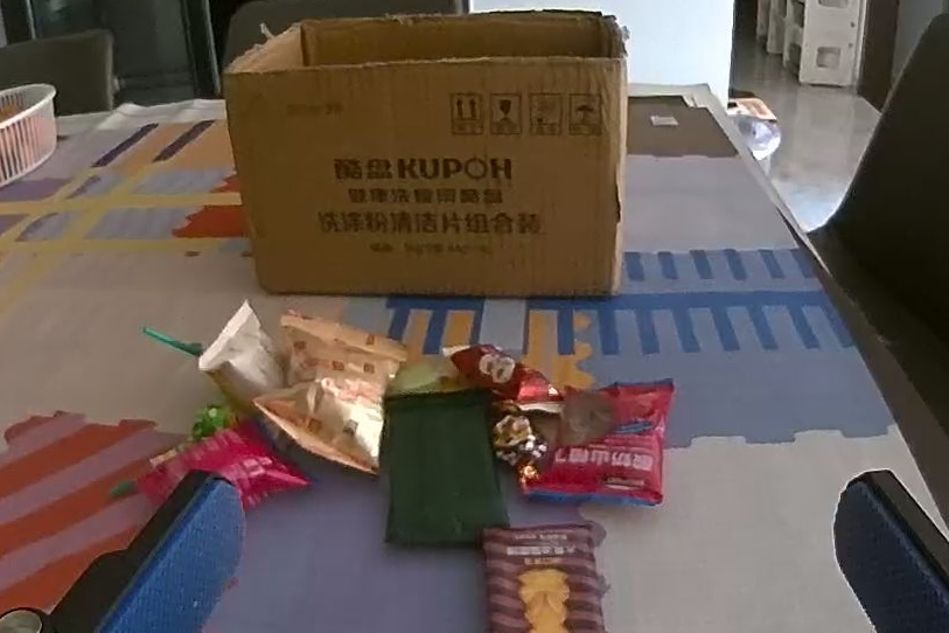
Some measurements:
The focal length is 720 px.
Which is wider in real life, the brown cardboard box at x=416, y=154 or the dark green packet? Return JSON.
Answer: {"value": "brown cardboard box"}
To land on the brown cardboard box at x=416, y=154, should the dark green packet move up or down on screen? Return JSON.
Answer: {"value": "up"}
